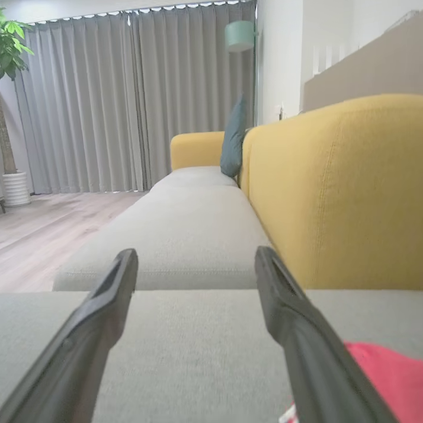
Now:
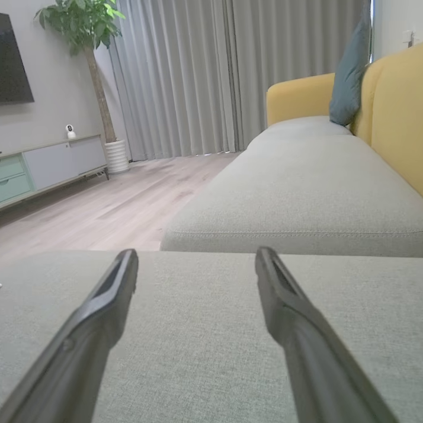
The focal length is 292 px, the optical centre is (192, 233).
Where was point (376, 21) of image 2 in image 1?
[257, 94]
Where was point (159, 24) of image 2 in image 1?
[70, 65]
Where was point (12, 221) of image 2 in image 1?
out of view
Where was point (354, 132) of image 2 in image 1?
[239, 183]
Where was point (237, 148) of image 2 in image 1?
[145, 188]
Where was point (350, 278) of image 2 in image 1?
[194, 307]
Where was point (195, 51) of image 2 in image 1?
[106, 95]
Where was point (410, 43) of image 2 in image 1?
[280, 115]
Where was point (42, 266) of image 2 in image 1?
out of view
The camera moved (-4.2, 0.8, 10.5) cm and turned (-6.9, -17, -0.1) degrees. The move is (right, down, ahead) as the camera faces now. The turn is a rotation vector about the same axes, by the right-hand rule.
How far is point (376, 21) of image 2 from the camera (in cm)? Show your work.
In image 1: (257, 94)
Lens distortion: too large to triangulate
Depth by eye ~ 257.4 cm
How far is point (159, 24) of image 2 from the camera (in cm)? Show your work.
In image 1: (70, 65)
Lens distortion: small
Corrected for the turn = (70, 65) rotated by (6.9, 17, 0.1) degrees = (158, 30)
Parallax in y = 30 - 24 = 6 px, too small to triangulate
Depth by eye ~ 348.4 cm
